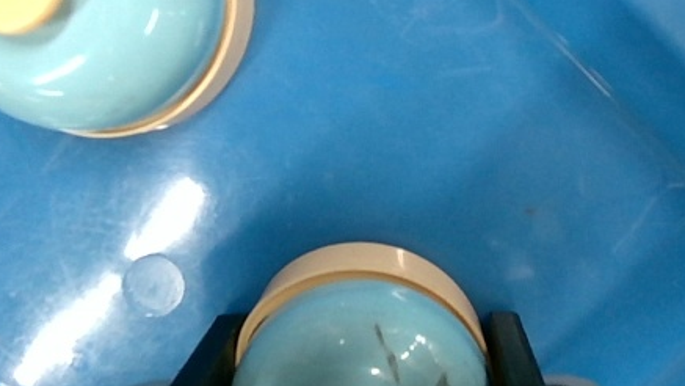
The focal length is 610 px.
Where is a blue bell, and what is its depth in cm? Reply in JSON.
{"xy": [366, 367], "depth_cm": 11.5}
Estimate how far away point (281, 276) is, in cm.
14.4
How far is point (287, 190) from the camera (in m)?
0.153
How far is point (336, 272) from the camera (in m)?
0.135
